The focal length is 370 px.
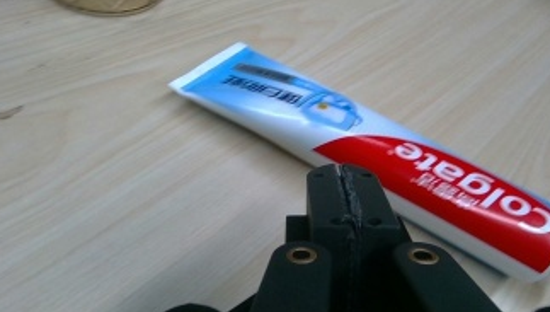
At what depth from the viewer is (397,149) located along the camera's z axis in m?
0.158

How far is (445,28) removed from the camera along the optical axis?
28.1 centimetres

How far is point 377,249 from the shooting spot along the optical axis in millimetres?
76

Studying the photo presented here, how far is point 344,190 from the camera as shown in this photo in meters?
0.093

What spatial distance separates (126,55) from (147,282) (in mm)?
124

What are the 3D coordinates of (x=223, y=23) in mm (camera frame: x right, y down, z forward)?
(-31, -82, 237)

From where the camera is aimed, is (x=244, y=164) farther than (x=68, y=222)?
Yes

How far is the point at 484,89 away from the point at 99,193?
24.2 centimetres

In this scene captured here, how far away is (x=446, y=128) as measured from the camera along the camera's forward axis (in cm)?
21.7

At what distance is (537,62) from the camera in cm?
27.9

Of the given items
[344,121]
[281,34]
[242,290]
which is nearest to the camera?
[242,290]

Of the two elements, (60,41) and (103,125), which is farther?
(60,41)

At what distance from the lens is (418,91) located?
23.2cm

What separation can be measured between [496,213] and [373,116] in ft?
0.221

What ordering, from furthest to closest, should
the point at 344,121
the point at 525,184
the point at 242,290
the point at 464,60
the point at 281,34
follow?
1. the point at 464,60
2. the point at 281,34
3. the point at 525,184
4. the point at 344,121
5. the point at 242,290

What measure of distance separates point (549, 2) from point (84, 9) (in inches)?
15.77

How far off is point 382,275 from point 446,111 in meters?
0.180

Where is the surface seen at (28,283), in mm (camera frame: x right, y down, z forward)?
(-87, 45, 136)

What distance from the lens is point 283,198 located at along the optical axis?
0.172 m

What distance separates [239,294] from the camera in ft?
0.472

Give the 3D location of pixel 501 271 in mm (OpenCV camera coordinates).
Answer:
(101, 52, 154)

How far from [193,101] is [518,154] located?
7.65 inches

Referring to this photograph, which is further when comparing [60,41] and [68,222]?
[60,41]
